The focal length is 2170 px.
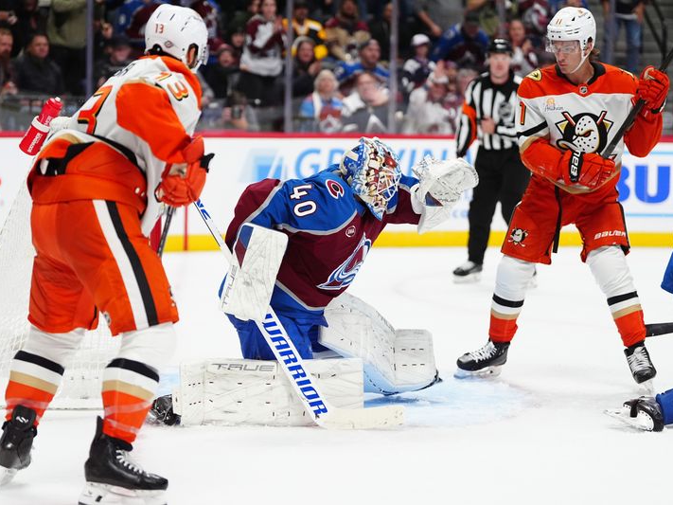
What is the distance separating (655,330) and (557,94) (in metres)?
1.65

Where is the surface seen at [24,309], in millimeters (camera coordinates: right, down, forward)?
(-992, 180, 6905)

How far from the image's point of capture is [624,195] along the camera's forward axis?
1547 cm

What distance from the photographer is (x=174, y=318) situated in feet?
16.6

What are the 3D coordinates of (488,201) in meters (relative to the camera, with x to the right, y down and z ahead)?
(0.91, -0.31, 13.00)

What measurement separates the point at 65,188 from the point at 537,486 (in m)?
1.44

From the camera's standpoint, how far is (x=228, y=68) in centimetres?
1600

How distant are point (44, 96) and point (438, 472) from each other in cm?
940

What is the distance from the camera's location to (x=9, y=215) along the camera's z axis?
6944 mm

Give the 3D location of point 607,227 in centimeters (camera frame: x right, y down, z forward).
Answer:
(98, -9, 783)

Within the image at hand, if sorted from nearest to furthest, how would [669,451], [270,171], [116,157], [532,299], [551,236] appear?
[116,157] → [669,451] → [551,236] → [532,299] → [270,171]

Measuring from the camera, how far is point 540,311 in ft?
35.8

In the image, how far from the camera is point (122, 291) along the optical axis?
491 cm

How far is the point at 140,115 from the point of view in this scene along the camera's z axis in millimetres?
4931

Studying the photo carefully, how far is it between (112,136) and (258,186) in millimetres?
1461

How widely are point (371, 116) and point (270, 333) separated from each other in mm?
9843

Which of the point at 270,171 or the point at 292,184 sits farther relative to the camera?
the point at 270,171

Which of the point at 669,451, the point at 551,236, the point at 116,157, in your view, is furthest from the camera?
the point at 551,236

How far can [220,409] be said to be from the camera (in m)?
6.47

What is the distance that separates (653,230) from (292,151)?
8.90 ft

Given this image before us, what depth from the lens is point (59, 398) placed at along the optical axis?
6.86m

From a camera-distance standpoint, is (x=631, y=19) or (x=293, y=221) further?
(x=631, y=19)

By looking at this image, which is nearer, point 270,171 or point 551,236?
point 551,236
